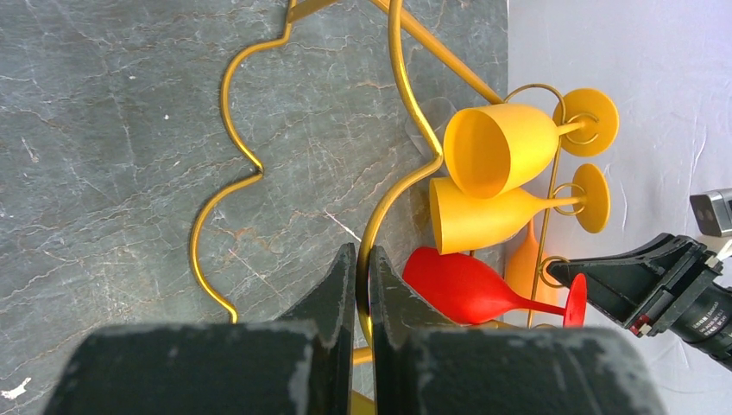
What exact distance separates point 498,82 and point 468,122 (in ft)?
0.901

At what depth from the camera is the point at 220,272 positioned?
0.252 meters

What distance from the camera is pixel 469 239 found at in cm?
38.0

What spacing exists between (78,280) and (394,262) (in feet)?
0.898

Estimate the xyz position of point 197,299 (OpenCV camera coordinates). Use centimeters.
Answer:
(-11.3, 5.9, 24.1)

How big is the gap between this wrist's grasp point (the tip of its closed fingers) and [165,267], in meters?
0.146

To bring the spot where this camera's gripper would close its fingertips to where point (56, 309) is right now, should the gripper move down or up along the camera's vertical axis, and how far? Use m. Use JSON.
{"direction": "down", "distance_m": 0.032}

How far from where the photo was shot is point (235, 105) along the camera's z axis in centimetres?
25.1

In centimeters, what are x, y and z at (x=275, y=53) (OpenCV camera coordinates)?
(-7.0, -11.4, 27.2)

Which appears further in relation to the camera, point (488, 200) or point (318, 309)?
point (488, 200)

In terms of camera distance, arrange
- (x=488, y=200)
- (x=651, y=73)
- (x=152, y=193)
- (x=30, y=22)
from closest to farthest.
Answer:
(x=30, y=22) < (x=152, y=193) < (x=488, y=200) < (x=651, y=73)

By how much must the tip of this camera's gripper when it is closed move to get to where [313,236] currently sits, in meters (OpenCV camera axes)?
(-0.047, 0.005, 0.162)

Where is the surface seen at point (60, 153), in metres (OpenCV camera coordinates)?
(-0.155, -0.027, 0.184)

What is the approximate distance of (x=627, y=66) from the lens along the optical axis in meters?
0.525

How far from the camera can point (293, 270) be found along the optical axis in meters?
0.298

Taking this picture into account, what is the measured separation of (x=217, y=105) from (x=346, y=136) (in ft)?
0.388

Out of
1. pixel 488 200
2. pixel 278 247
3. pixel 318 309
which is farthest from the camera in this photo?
pixel 488 200

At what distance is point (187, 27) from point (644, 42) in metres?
0.577

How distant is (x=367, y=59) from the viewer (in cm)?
34.5

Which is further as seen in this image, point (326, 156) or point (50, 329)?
point (326, 156)

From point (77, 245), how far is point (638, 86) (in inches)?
25.59

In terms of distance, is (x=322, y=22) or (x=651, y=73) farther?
(x=651, y=73)

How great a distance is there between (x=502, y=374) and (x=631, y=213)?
24.93 inches

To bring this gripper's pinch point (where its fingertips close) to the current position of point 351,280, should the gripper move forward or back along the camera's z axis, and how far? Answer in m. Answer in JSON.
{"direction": "back", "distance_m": 0.043}

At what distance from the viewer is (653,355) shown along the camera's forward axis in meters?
0.547

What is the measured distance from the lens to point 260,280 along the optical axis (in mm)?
276

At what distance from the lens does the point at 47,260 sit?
0.183m
